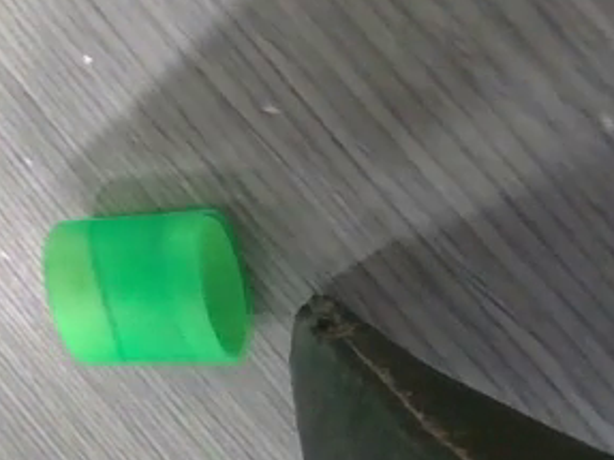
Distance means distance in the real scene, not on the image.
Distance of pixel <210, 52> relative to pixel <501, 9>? Around 1.7 in.
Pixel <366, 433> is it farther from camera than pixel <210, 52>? No.
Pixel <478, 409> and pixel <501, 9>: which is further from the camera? Pixel <501, 9>.
